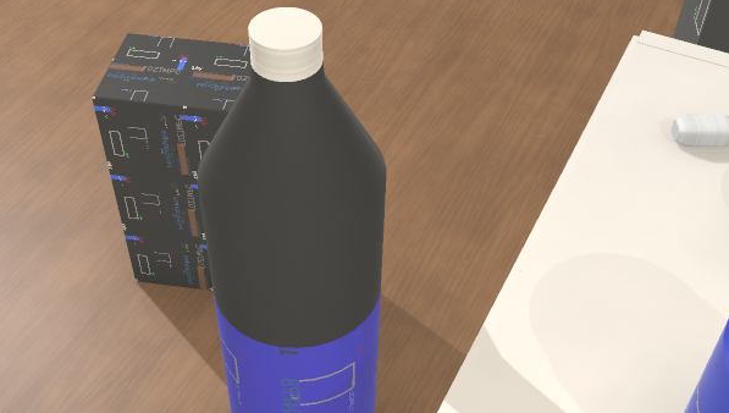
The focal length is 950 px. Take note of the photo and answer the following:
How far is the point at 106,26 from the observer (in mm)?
928

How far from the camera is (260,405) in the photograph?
19.96 inches

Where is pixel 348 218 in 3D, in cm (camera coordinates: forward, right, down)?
(41.5, -0.7, 0.5)

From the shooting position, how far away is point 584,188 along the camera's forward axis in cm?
48.1

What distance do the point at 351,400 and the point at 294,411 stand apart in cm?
3.2

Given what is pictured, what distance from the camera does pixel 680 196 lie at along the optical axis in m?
0.479

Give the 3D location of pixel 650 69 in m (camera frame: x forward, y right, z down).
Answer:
(0.555, 0.166, -0.080)

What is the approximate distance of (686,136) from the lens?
498mm

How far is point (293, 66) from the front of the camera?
0.381m

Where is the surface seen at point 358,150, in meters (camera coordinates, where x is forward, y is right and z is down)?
(0.418, -0.003, -0.024)

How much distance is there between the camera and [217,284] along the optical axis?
0.461 meters

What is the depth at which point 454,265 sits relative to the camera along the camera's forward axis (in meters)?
0.713

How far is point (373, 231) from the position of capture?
1.434 ft

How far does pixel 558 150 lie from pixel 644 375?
16.88 inches
